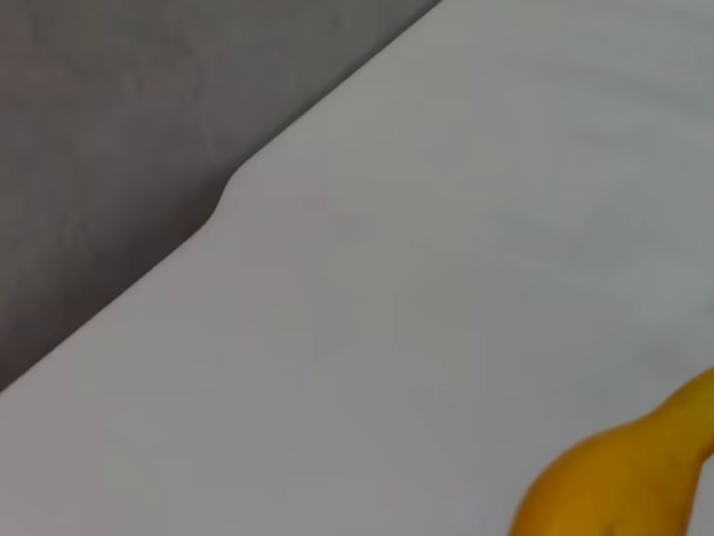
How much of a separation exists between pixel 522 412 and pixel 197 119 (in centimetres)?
28.2

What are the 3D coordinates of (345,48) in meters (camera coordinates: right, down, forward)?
(-0.008, -0.149, 0.602)

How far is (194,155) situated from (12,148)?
0.11 m

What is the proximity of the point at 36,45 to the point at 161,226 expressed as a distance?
0.13 m

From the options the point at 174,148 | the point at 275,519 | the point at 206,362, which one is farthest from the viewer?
the point at 174,148

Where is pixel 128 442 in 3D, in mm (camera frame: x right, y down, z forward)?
(-108, 83, 419)

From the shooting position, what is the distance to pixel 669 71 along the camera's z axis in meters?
0.50

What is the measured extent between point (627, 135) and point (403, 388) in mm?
191

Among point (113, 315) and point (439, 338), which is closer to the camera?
point (439, 338)

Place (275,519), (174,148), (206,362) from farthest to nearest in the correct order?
(174,148) → (206,362) → (275,519)

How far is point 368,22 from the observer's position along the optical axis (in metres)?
0.61

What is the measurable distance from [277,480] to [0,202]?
0.22 m

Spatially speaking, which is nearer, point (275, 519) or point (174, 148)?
point (275, 519)

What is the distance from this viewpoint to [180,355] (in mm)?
451

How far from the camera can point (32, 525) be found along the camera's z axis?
0.40 meters

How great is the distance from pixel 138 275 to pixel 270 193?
9.6 centimetres

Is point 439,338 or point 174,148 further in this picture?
point 174,148

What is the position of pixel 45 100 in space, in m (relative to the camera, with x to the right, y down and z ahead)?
(-0.162, -0.087, 0.469)

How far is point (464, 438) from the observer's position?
36.6 cm

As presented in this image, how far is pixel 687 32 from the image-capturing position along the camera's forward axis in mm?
518

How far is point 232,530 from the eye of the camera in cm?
36.8

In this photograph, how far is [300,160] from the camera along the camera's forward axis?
0.54 m

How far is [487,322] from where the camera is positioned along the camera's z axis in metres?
0.41
